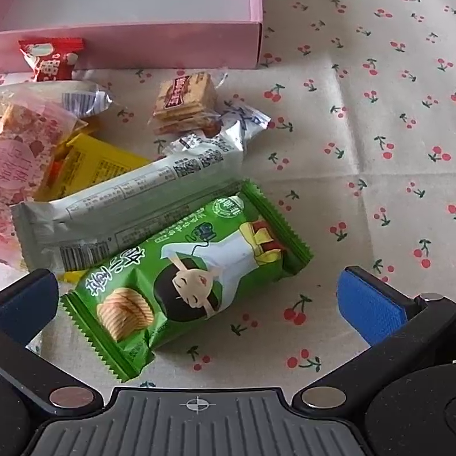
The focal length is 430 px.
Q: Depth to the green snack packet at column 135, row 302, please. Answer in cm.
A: 19.6 cm.
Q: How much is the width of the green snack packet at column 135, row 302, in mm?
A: 47 mm.
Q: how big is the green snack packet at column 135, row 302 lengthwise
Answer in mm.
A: 117 mm.
